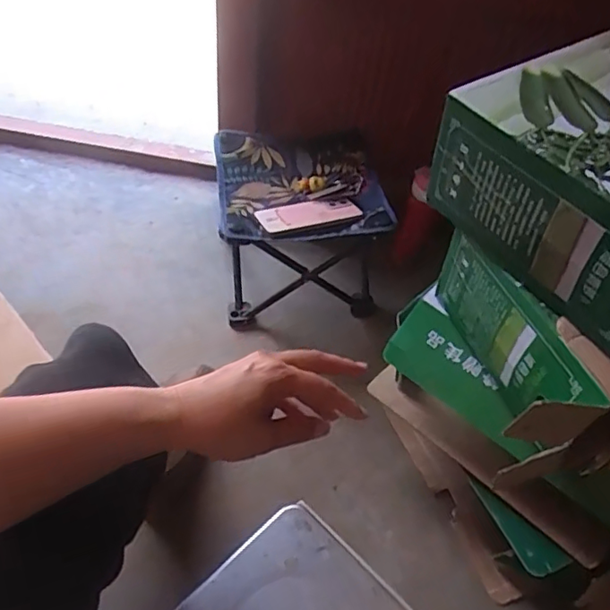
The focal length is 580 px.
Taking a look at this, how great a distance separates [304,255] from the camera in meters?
0.938

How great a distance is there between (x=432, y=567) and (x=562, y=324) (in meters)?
0.420

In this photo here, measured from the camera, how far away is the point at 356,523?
32.27 inches

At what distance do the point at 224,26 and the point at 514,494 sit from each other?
0.936m

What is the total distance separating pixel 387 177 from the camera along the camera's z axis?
1316mm

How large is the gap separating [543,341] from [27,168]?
104.5 cm

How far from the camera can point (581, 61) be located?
58.4 cm

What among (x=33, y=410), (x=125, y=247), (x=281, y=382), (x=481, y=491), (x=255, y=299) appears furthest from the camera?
(x=125, y=247)

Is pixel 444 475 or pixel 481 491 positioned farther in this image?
pixel 444 475

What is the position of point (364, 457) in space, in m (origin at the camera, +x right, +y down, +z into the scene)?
(0.090, 0.232, 0.882)

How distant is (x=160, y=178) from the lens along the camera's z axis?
3.984ft

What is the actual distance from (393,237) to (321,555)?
0.557 metres

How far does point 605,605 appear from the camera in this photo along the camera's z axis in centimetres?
61.0

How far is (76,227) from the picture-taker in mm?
1092

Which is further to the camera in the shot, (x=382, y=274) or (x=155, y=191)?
(x=155, y=191)

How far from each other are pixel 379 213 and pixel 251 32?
44.1 centimetres

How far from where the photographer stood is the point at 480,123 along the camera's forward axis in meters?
0.542

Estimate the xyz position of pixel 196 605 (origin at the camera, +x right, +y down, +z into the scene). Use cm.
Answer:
(-11.9, 32.8, 63.4)

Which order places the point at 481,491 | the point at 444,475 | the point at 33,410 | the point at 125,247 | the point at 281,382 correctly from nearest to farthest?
1. the point at 33,410
2. the point at 281,382
3. the point at 481,491
4. the point at 444,475
5. the point at 125,247

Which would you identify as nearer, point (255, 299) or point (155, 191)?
point (255, 299)

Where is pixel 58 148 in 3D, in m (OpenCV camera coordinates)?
(-0.519, -0.330, 1.218)

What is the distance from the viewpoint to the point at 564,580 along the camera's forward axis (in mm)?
763

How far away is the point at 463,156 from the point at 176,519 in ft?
1.920
